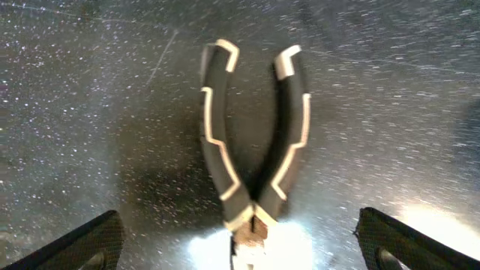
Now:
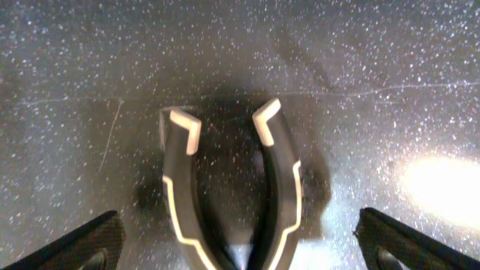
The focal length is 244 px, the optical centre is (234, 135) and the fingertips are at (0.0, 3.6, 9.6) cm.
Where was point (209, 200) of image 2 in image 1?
[231, 124]
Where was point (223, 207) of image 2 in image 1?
[241, 132]
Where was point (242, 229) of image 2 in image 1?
[254, 153]
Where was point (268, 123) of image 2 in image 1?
[290, 57]
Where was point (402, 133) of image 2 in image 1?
[384, 96]
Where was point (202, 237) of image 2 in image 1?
[227, 141]
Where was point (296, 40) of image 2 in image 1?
[314, 12]
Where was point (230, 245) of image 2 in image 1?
[243, 167]
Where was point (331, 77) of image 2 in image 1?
[335, 44]
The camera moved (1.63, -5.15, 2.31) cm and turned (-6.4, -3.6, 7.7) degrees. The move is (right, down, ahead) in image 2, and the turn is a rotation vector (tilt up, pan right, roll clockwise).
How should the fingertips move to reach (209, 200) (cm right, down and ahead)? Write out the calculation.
In image 1: (231, 124)
Lens distortion: small
Without the rotation = (231, 124) rotated by (6.4, 3.6, -7.7) degrees = (243, 96)
Disparity in y = 96 − 200 = -104 px
Pixels from centre = 96 − 135 = -39 px
Depth = (focal length × move down − pixels from centre × move ahead) / disparity = (244 × (-5.15) − (-39) × 2.31) / (-104) = (-1256.6 − (-90.09)) / (-104) = -1166.51 / (-104) = 11.2 cm
Right of the camera = (x − centre x) × depth / focal length = (209 − 234) × 11.2 / 244 = -1.1 cm
Down from the camera = (y − centre y) × depth / focal length = (200 − 135) × 11.2 / 244 = 3.0 cm
From the fingertips = (right, down, depth) − fingertips = (-1.1, 3.0, 11.2) − (0.0, 3.6, 9.6) = (-1.1, -0.6, 1.6) cm
Would closing now pinch that exact spot? no
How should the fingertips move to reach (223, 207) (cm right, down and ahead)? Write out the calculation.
In image 1: (241, 132)
Lens distortion: small
Without the rotation = (241, 132) rotated by (6.4, 3.6, -7.7) degrees = (254, 103)
Disparity in y = 103 − 207 = -104 px
Pixels from centre = 103 − 135 = -32 px
Depth = (focal length × move down − pixels from centre × move ahead) / disparity = (244 × (-5.15) − (-32) × 2.31) / (-104) = (-1256.6 − (-73.92)) / (-104) = -1182.68 / (-104) = 11.4 cm
Right of the camera = (x − centre x) × depth / focal length = (223 − 234) × 11.4 / 244 = -0.5 cm
Down from the camera = (y − centre y) × depth / focal length = (207 − 135) × 11.4 / 244 = 3.4 cm
From the fingertips = (right, down, depth) − fingertips = (-0.5, 3.4, 11.4) − (0.0, 3.6, 9.6) = (-0.5, -0.2, 1.8) cm
Would closing now pinch that exact spot? no
